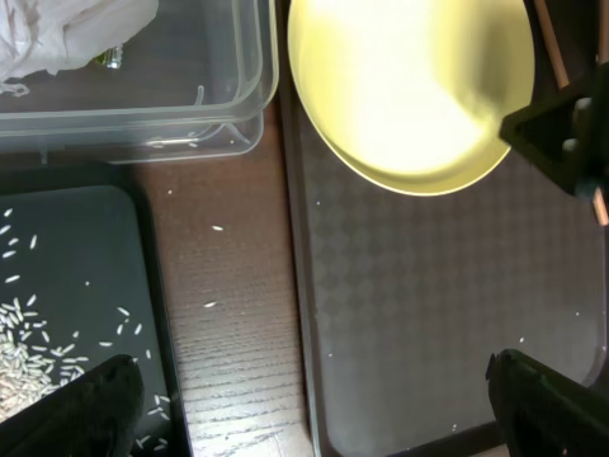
Operator: From the camera's point of view, is the spot at (556, 279) or the spot at (362, 345) farther away?
Robot: spot at (556, 279)
Operator: How far does the spot at (497, 65) lie from the point of view of this shot? Use cm. Just the number.
Robot: 30.0
Operator: The spot at (352, 150) further away than the spot at (591, 334)? (Y/N)
Robot: N.
Operator: I want to know how far the spot at (514, 71) is from the camera. Use cm. Just the number.
Robot: 29.6
Operator: Let me check the distance from the spot at (352, 150) to the spot at (514, 71). Use cm. Just the number.
Robot: 13.8
Operator: In this image, is the spot at (393, 59) over 40 centimeters away from the camera? (Y/N)
Robot: N.
